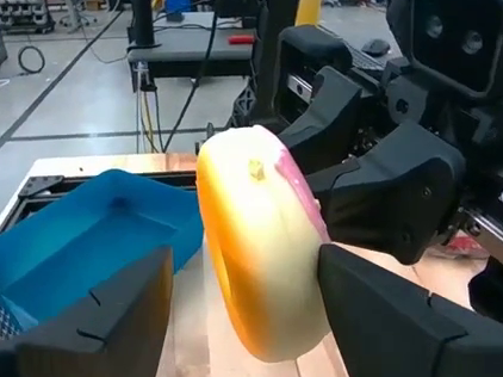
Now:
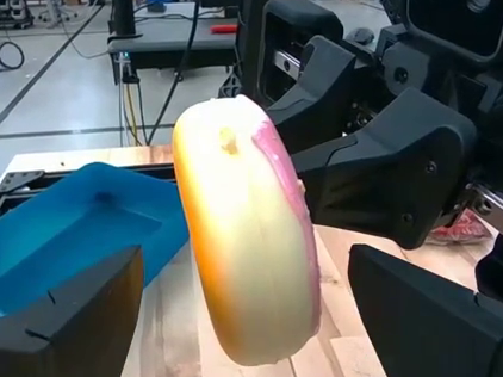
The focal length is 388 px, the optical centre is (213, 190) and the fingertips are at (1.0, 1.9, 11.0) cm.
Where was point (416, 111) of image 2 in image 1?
[413, 142]
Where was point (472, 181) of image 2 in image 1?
[464, 206]
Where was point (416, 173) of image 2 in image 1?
[413, 197]
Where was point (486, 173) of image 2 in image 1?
[477, 199]
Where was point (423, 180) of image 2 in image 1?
[419, 203]
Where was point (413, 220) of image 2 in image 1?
[410, 238]
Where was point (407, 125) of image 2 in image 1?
[404, 154]
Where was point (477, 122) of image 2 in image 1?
[466, 154]
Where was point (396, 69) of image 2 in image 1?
[398, 101]
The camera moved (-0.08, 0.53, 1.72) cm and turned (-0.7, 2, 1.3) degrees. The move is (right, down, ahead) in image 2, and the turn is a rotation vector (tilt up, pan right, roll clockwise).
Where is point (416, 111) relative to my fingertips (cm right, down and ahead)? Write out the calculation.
In image 1: (413, 142)
Lens distortion: small
Corrected for the turn = (413, 142) rotated by (0.7, -2, -1.3) degrees = (395, 134)
Parallax in y = 134 - 111 = 23 px
Pixels from centre = 134 - 190 = -56 px
Depth = (focal length * move down - pixels from centre * move ahead) / parallax = (388 * 0.53 - (-56) * 1.72) / 23 = (205.64 - (-96.32)) / 23 = 301.96 / 23 = 13.1 cm
Right of the camera = (x - centre x) * depth / focal length = (416 - 213) * 13.1 / 388 = 6.9 cm
Down from the camera = (y - centre y) * depth / focal length = (111 - 190) * 13.1 / 388 = -2.7 cm
Offset = (right, down, depth) - fingertips = (6.9, -2.7, 13.1) - (1.0, 1.9, 11.0) = (5.9, -4.6, 2.1) cm
Is that point where the fingertips would close? no
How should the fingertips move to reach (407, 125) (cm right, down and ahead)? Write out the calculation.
In image 1: (404, 154)
Lens distortion: small
Corrected for the turn = (404, 154) rotated by (0.7, -2, -1.3) degrees = (387, 146)
Parallax in y = 146 - 125 = 21 px
Pixels from centre = 146 - 190 = -44 px
Depth = (focal length * move down - pixels from centre * move ahead) / parallax = (388 * 0.53 - (-44) * 1.72) / 21 = (205.64 - (-75.68)) / 21 = 281.32 / 21 = 13.4 cm
Right of the camera = (x - centre x) * depth / focal length = (407 - 213) * 13.4 / 388 = 6.7 cm
Down from the camera = (y - centre y) * depth / focal length = (125 - 190) * 13.4 / 388 = -2.2 cm
Offset = (right, down, depth) - fingertips = (6.7, -2.2, 13.4) - (1.0, 1.9, 11.0) = (5.7, -4.1, 2.4) cm
Is that point where the fingertips would close? no
